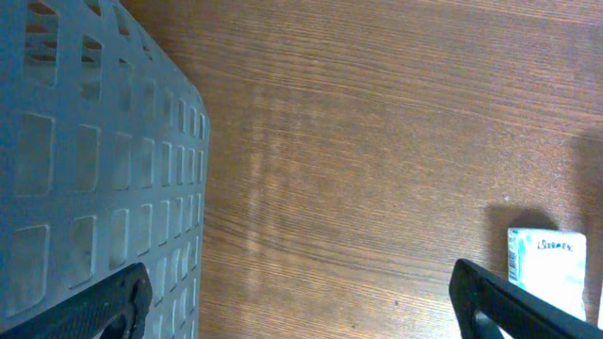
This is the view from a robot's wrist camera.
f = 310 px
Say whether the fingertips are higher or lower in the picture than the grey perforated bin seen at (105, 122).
lower
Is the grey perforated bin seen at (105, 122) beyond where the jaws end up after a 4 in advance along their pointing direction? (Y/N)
N
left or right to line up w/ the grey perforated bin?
left
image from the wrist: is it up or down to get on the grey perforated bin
up
